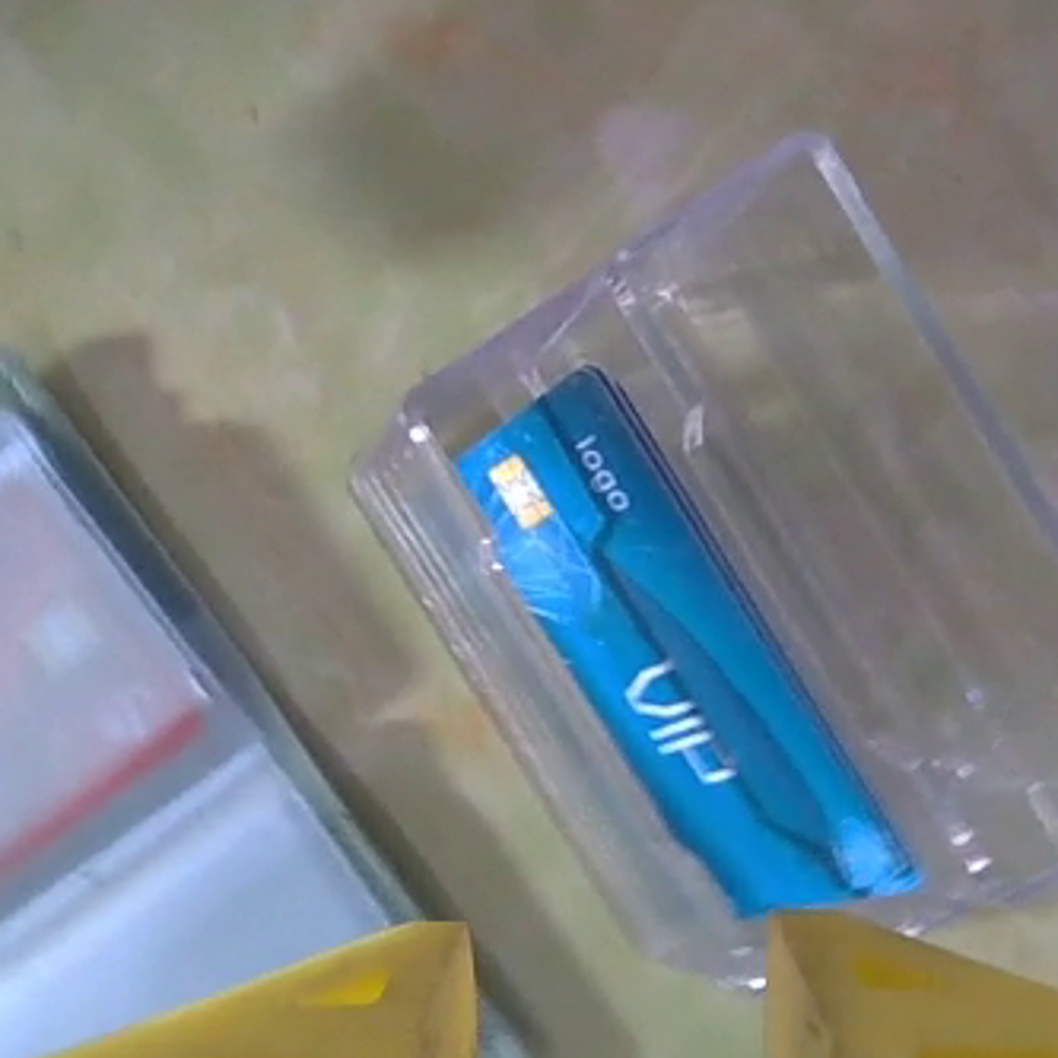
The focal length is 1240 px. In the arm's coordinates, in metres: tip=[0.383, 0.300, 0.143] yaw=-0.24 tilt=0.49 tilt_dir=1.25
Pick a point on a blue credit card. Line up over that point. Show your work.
Blue credit card: at (627, 583)
Where the gripper would land: (587, 740)
Gap right in the image ~ 0.005 m
Gap up in the image ~ 0.028 m
Image right, in the arm's axes = (cos(yaw), sin(yaw)) = (cos(-0.24), sin(-0.24)) = (0.971, -0.238)
Image up, in the arm's axes = (-sin(yaw), cos(yaw)) = (0.238, 0.971)
Move = gap right * image right + gap up * image up = 0.005 * (0.971, -0.238) + 0.028 * (0.238, 0.971) = (0.012, 0.026) m
Goal = tip + move = (0.383, 0.300) + (0.012, 0.026) = (0.395, 0.326) m
Length of the move = sqrt(0.012**2 + 0.026**2) = 0.029 m
Lined up to begin with (within 0.02 m)? 0.029 >= 0.02, so no
